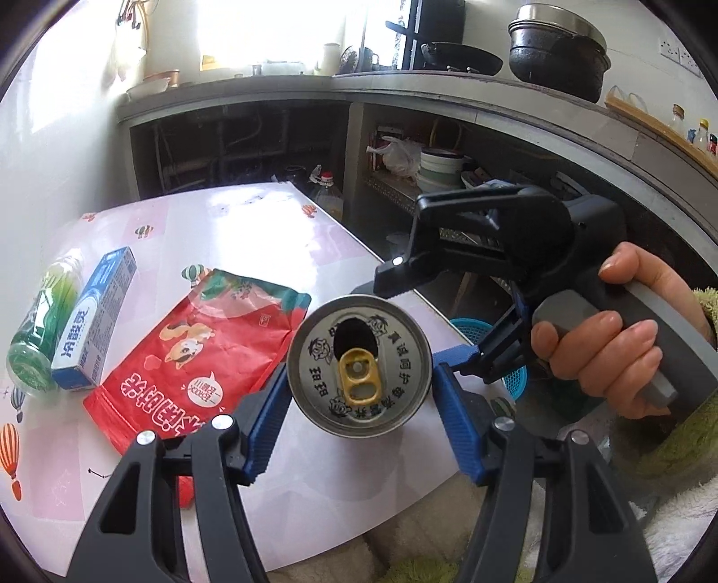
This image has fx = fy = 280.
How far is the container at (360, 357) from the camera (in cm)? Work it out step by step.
True size ≈ 5.8 cm
Edges: (294, 398), (423, 334)
Size in pixels = √((423 - 294)² + (398 - 334)²) = 144 px
Distance = focal length × true size / size in pixels = 280 × 5.8 / 144 = 11.3 cm
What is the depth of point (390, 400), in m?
0.11
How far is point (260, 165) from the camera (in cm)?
130.9
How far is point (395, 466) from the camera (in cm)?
15.5
